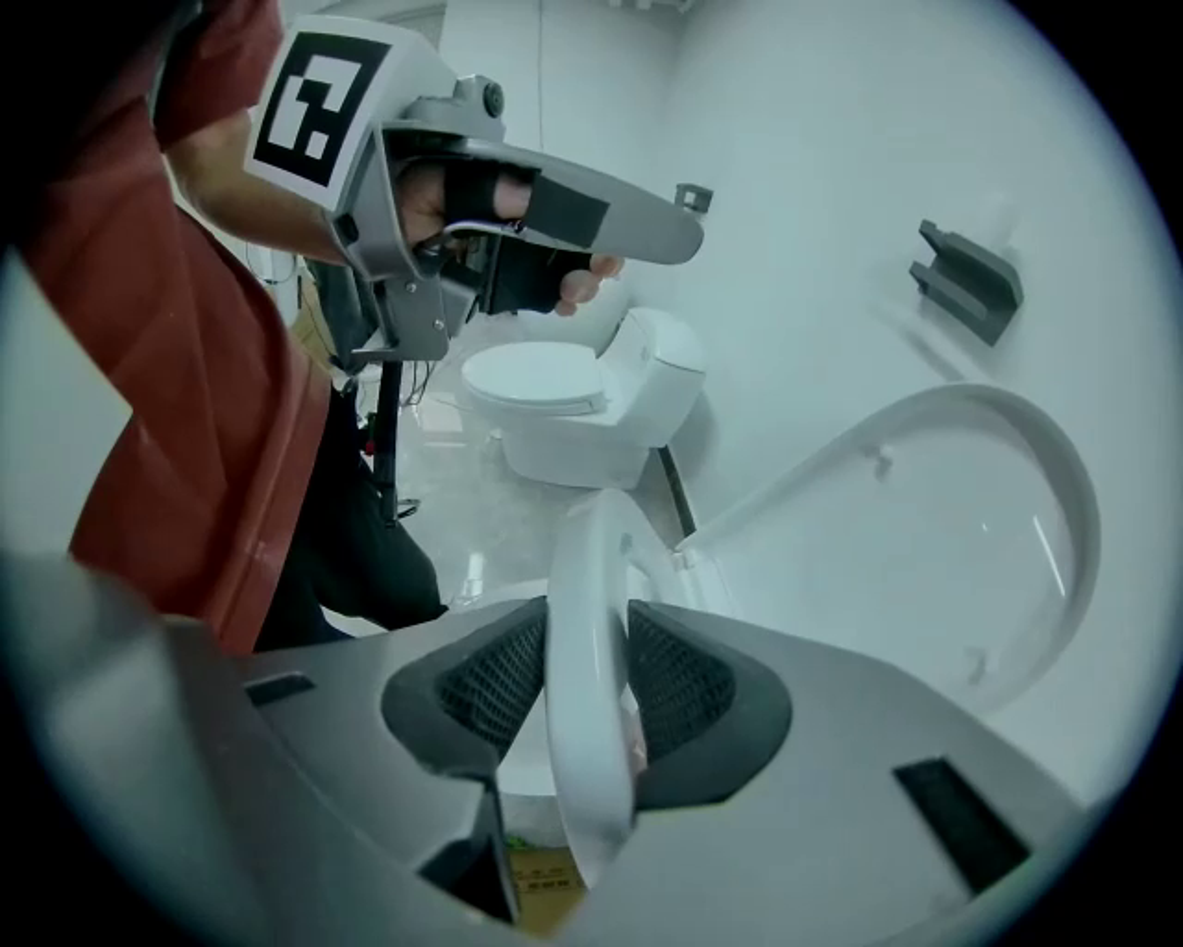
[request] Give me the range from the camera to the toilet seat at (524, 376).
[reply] Around 75.4 centimetres.
